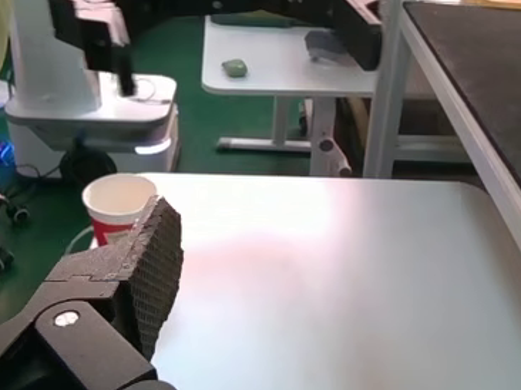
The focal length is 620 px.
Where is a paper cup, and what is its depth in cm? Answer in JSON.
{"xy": [117, 195], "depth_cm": 71.6}
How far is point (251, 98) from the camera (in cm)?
305.0
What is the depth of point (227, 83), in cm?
140.4
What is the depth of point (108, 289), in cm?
10.9
